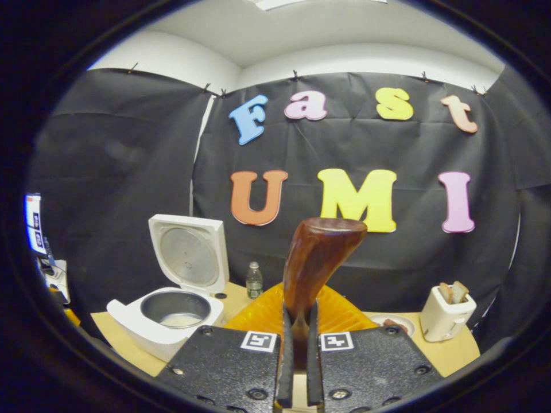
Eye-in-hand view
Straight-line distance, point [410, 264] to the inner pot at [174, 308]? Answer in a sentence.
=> Measured point to point, point [410, 264] and the inner pot at [174, 308] are 90.2 cm apart.
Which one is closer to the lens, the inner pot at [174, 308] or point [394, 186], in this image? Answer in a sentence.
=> In the comparison between the inner pot at [174, 308] and point [394, 186], the closer to the camera is the inner pot at [174, 308].
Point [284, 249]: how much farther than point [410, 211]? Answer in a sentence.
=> Compared with point [410, 211], point [284, 249] is farther from the lens by 19.9 cm.
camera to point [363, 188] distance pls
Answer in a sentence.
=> Point [363, 188] has a depth from the camera of 73.2 cm.
